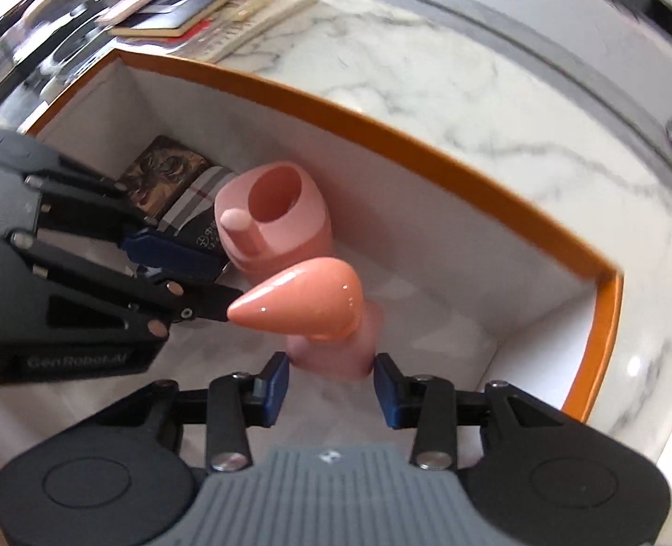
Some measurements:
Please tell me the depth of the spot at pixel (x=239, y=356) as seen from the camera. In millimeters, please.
Approximately 206 mm
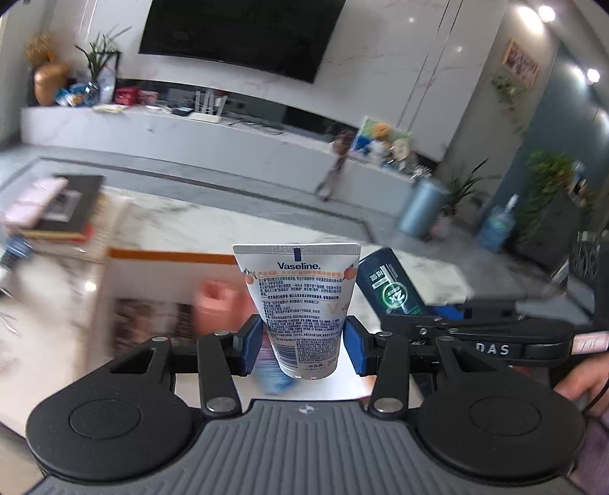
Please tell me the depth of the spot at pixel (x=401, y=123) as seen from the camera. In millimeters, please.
Approximately 1870 mm
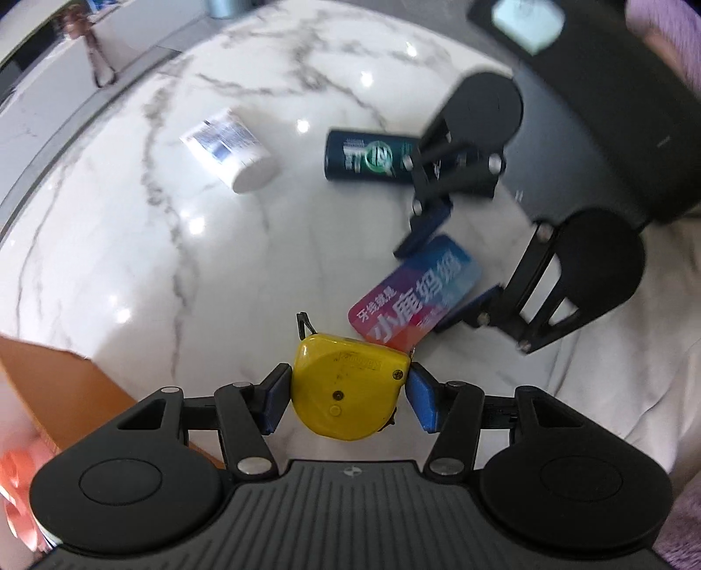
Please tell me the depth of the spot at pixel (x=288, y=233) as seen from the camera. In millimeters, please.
Approximately 236 mm
